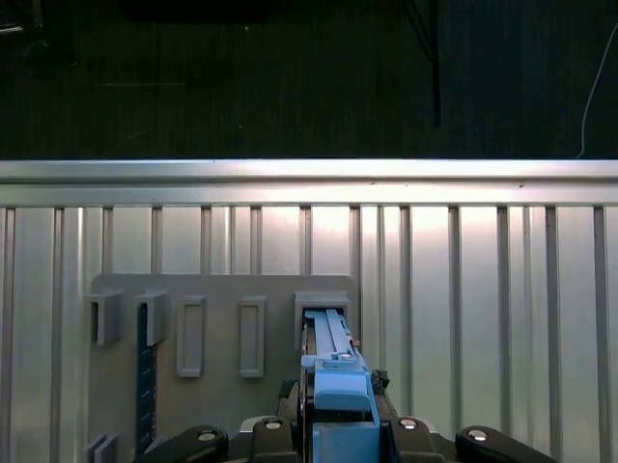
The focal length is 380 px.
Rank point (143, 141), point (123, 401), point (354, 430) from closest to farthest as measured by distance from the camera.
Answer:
point (354, 430)
point (123, 401)
point (143, 141)

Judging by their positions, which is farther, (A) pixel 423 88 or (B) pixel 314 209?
(A) pixel 423 88

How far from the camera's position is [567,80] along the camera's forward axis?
3.798 feet

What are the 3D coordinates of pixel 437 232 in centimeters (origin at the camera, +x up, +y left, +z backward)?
(0.3, -10.5, -30.8)

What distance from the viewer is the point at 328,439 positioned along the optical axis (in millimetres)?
114

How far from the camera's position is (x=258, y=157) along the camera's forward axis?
1118 mm

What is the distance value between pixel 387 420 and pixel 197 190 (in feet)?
0.78

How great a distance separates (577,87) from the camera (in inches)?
45.58

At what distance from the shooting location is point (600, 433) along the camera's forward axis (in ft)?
0.99

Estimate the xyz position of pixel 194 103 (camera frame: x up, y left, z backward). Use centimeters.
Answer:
(39.3, 33.4, -112.4)

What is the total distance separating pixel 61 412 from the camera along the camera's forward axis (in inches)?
11.73

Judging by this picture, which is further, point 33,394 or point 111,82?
point 111,82

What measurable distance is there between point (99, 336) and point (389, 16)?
1.21m

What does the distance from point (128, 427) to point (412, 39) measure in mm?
1218

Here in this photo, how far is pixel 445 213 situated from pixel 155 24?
1.17 metres

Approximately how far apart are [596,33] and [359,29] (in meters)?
0.74

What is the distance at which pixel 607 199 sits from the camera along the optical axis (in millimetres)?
309

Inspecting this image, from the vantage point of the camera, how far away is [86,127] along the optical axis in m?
1.12

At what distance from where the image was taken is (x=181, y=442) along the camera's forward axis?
101mm

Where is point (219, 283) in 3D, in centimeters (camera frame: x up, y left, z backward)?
(-3.6, 6.8, -29.5)

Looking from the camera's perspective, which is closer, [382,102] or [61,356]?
[61,356]

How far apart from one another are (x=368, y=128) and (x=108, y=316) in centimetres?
98.2

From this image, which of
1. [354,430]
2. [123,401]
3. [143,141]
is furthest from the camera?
[143,141]
